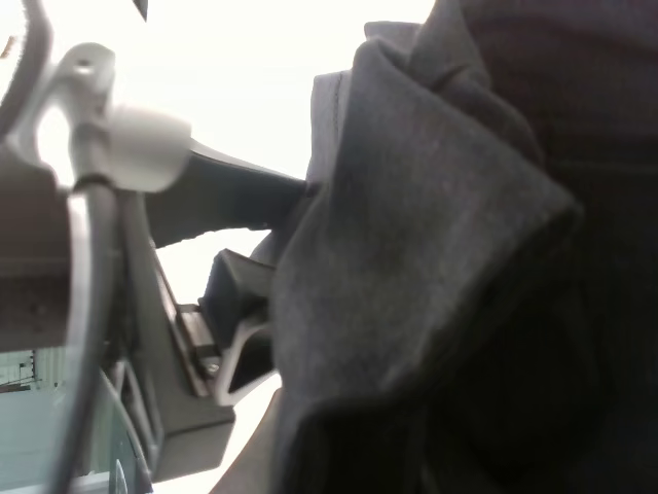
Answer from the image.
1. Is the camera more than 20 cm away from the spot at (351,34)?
Yep.
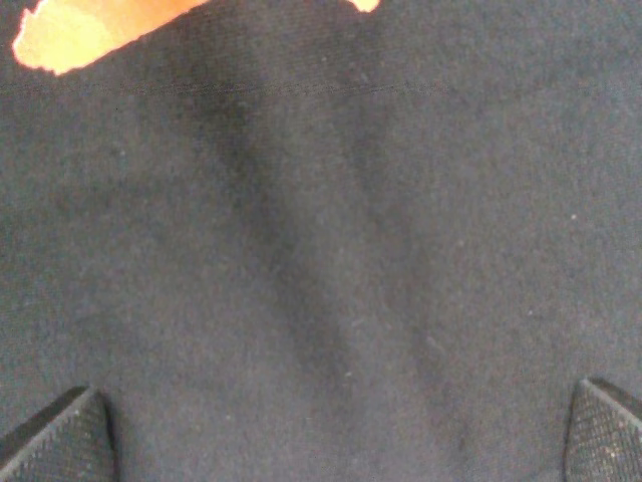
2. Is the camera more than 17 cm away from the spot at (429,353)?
Nope.
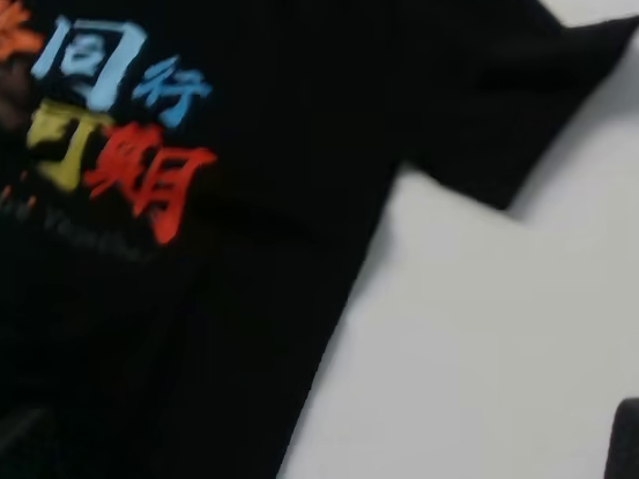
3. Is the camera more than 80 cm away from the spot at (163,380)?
Nope.
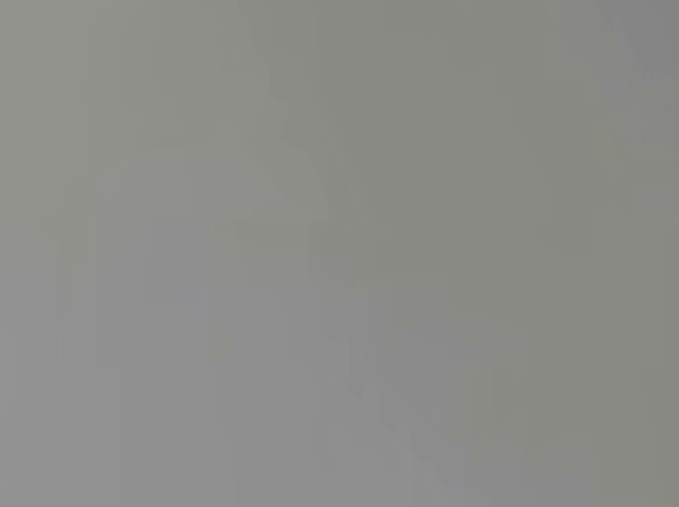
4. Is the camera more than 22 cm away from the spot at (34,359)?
Yep.
